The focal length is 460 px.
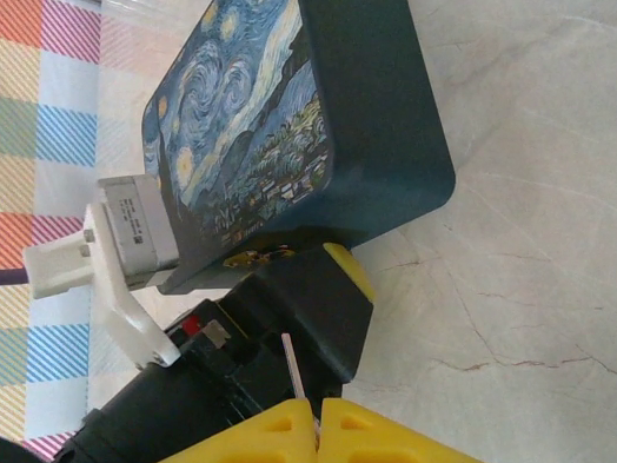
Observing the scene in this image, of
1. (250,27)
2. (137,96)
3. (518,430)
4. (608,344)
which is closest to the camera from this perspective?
(608,344)

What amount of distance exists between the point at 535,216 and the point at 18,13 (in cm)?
83.0

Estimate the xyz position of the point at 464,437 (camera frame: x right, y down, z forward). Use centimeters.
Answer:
(6.7, 8.8, 19.3)

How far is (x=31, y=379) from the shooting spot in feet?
2.302

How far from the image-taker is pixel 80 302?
0.750 m

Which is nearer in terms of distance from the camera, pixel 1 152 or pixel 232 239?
pixel 232 239

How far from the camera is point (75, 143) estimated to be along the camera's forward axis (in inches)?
29.90

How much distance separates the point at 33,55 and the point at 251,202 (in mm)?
722

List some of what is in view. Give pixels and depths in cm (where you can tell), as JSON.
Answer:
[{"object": "key", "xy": [292, 362]}, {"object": "marbled bench", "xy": [550, 262], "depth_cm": 17.1}]

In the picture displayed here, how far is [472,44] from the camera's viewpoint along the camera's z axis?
204 millimetres

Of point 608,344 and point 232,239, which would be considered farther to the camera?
point 232,239

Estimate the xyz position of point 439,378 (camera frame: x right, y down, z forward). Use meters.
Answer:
(0.059, 0.066, 0.205)

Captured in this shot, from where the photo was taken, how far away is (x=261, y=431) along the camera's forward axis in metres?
0.075

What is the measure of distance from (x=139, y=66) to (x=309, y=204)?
48.7cm

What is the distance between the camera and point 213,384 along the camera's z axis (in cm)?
16.9

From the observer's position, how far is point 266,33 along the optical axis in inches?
7.61

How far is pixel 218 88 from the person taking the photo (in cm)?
22.5

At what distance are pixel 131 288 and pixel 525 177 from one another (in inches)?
6.50
